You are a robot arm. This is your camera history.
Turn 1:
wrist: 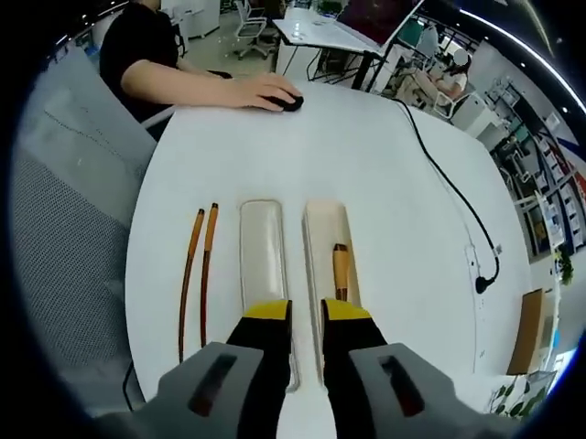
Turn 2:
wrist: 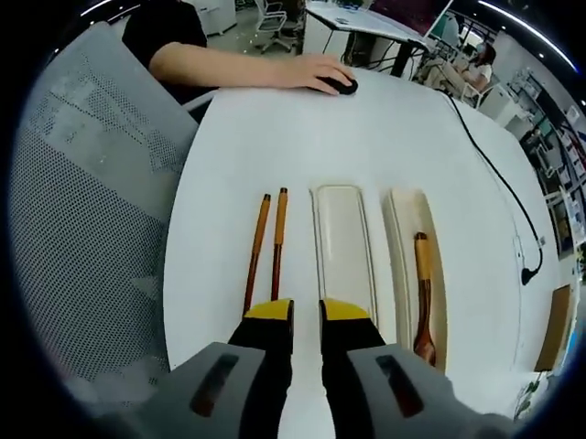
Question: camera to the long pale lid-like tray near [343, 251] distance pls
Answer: Approximately 187 mm.

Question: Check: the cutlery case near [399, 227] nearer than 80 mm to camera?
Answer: nope

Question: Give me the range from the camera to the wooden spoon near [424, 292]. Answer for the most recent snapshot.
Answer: That's 164 mm.

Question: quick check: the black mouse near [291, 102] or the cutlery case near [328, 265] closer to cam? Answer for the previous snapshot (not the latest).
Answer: Going with the cutlery case.

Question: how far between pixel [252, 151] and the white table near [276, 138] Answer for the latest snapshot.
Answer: 36 mm or so.

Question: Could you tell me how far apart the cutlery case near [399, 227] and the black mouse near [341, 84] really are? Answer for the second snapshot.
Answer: Around 258 mm, point to point.

